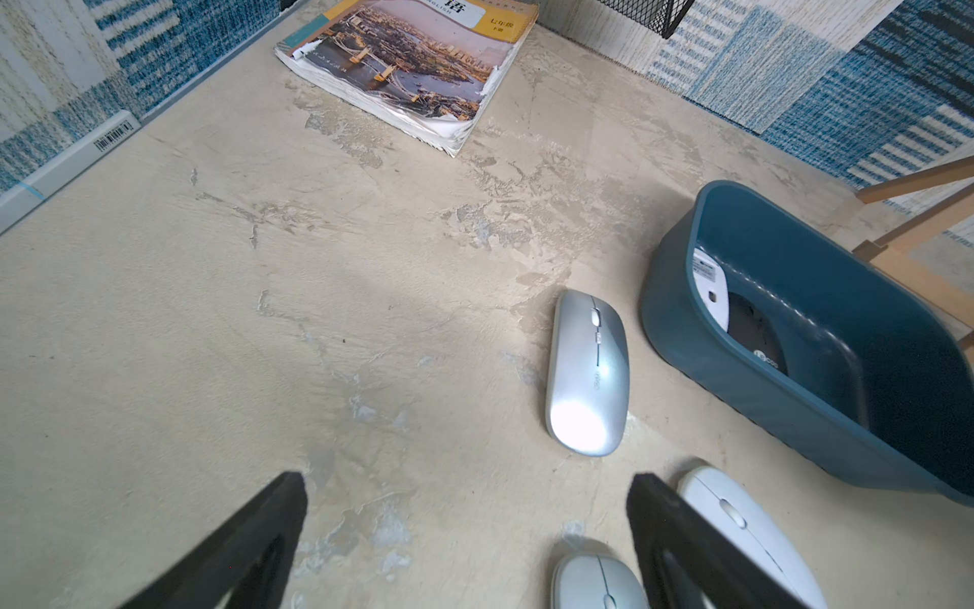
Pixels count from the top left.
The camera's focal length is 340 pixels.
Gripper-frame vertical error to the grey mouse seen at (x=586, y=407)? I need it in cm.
down: 6.5 cm

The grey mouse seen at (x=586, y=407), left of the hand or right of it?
right

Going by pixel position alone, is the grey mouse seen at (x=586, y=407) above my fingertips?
yes

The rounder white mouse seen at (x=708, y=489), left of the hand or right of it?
right

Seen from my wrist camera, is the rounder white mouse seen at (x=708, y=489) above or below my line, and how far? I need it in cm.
down: 11.5 cm

